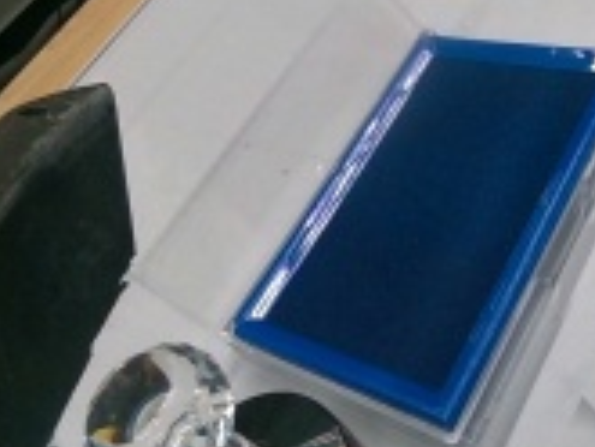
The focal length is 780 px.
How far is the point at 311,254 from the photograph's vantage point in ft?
0.83

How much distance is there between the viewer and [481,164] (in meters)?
0.24

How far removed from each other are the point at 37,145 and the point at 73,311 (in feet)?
0.06

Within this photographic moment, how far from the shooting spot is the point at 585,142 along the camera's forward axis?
226 millimetres

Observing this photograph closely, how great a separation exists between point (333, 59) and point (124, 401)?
7.98 inches

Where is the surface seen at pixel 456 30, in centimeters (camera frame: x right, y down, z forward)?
(6.5, -7.8, 30.9)

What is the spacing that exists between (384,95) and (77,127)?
194 mm

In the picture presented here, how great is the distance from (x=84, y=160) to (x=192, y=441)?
8.8 centimetres

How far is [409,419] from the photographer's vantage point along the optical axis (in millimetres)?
204

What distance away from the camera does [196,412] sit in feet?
0.55

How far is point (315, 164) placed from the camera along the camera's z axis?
0.30 m

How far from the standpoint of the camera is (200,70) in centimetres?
37.8

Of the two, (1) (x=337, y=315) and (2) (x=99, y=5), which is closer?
(1) (x=337, y=315)

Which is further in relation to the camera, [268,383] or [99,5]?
[99,5]

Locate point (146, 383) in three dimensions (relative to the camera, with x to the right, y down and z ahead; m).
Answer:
(-0.032, 0.034, 0.173)

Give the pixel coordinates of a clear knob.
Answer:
(156, 419)

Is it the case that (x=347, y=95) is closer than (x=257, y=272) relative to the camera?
No

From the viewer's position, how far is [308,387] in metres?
0.24
